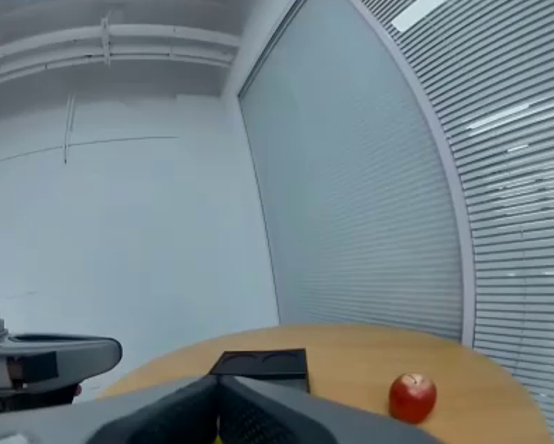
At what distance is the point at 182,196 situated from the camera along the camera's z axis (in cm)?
154.5

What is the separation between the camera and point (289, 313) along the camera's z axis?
4.390ft

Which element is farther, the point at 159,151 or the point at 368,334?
the point at 159,151

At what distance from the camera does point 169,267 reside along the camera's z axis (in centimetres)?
135.4

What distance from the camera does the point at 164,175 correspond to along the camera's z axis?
1.523 m

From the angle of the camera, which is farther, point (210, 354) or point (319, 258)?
point (319, 258)

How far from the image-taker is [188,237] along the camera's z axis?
58.20 inches

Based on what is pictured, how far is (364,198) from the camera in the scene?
92.0 centimetres

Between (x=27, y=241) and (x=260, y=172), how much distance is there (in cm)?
180.1

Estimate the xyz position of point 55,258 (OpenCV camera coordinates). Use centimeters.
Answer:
(-149.9, 16.7, 96.1)

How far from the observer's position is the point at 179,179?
1573mm

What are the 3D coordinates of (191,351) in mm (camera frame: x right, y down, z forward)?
(-315, 493, 667)

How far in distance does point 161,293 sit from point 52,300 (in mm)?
812

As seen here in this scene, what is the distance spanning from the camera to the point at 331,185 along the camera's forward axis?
106.4 centimetres

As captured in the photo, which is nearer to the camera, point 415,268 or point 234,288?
point 415,268

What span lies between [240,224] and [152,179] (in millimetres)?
770

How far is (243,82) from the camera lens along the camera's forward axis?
1.640 m

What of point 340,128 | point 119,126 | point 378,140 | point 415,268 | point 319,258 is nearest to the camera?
point 415,268

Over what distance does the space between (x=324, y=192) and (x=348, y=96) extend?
450 millimetres

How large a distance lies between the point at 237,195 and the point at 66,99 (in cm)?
180.5

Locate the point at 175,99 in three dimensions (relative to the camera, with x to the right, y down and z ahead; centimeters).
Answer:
(-86.0, -118.6, 178.1)

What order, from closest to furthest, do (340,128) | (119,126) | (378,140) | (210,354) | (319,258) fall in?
1. (210,354)
2. (378,140)
3. (340,128)
4. (319,258)
5. (119,126)

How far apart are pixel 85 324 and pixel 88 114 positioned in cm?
173.6
